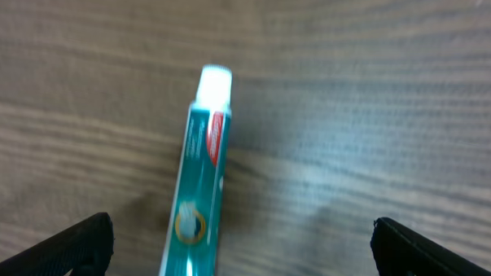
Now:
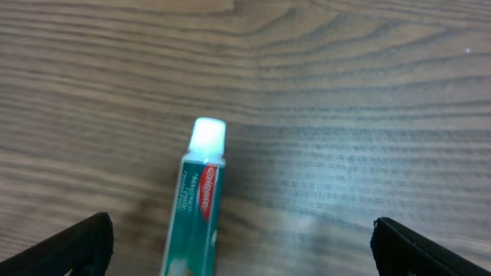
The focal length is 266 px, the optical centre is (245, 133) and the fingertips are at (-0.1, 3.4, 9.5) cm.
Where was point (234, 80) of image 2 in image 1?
[239, 33]
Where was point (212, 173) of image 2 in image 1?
[218, 122]
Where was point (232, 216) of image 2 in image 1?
[238, 166]
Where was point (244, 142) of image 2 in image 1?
[249, 95]
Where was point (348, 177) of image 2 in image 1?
[352, 129]
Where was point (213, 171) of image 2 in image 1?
[220, 119]
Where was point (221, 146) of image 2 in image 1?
[228, 95]
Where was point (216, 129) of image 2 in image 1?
[222, 77]
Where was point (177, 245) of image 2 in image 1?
[187, 187]
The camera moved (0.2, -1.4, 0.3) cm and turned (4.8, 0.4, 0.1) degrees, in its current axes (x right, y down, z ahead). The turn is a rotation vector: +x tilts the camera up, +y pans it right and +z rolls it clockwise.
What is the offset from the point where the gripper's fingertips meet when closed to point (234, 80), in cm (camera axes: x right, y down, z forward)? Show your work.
Same point in image 1: (239, 33)
Lens distortion: small
Corrected for the turn = (239, 33) rotated by (-4.8, -0.4, -0.1) degrees = (237, 58)
Disparity in y = 58 − 80 = -22 px
Pixels from centre = 58 − 133 = -75 px
Depth = (focal length × move down − pixels from centre × move ahead) / disparity = (266 × (-1.4) − (-75) × 0.3) / (-22) = (-372.4 − (-22.5)) / (-22) = -349.9 / (-22) = 15.9 cm
Right of the camera = (x − centre x) × depth / focal length = (234 − 245) × 15.9 / 266 = -0.7 cm
Down from the camera = (y − centre y) × depth / focal length = (80 − 133) × 15.9 / 266 = -3.2 cm
Offset = (right, down, depth) − fingertips = (-0.7, -3.2, 15.9) − (-0.1, 3.4, 9.5) = (-0.6, -6.6, 6.4) cm
Would closing now pinch that exact spot? no
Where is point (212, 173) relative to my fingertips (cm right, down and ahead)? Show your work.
Same point in image 1: (218, 122)
Lens distortion: small
Corrected for the turn = (218, 122) rotated by (-4.8, -0.4, -0.1) degrees = (216, 144)
Disparity in y = 144 − 173 = -29 px
Pixels from centre = 144 − 133 = 11 px
Depth = (focal length × move down − pixels from centre × move ahead) / disparity = (266 × (-1.4) − 11 × 0.3) / (-29) = (-372.4 − 3.3) / (-29) = -375.7 / (-29) = 13.0 cm
Right of the camera = (x − centre x) × depth / focal length = (212 − 245) × 13.0 / 266 = -1.6 cm
Down from the camera = (y − centre y) × depth / focal length = (173 − 133) × 13.0 / 266 = 2.0 cm
Offset = (right, down, depth) − fingertips = (-1.6, 2.0, 13.0) − (-0.1, 3.4, 9.5) = (-1.5, -1.4, 3.5) cm
Would closing now pinch that exact spot? no
